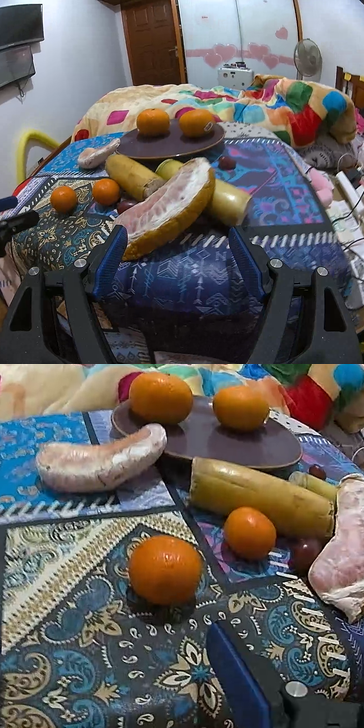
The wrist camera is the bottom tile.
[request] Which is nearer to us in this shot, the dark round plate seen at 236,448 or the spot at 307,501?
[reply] the spot at 307,501
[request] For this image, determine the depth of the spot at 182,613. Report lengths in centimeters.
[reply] approx. 16.0 centimeters
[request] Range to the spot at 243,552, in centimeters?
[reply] approx. 18.6 centimeters
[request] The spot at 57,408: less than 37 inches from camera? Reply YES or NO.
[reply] YES
